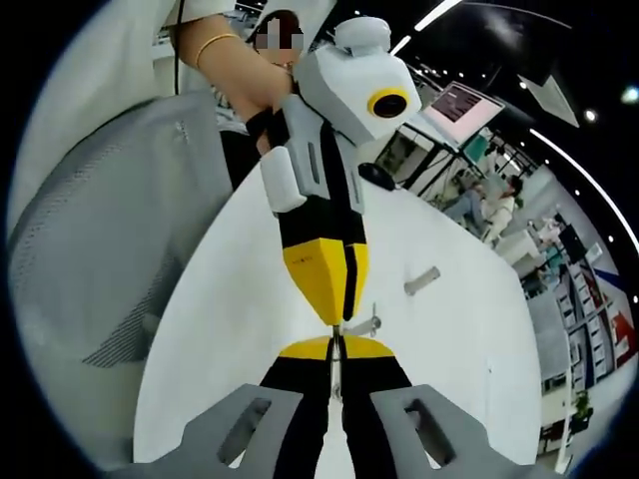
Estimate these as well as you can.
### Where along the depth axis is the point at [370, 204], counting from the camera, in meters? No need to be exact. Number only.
0.44

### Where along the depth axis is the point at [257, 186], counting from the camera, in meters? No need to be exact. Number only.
0.32

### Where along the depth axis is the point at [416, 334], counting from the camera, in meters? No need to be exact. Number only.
0.29

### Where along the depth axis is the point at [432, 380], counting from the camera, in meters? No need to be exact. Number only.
0.24

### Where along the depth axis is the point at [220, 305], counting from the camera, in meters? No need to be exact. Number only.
0.20

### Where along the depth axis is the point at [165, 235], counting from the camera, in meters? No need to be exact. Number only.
0.21

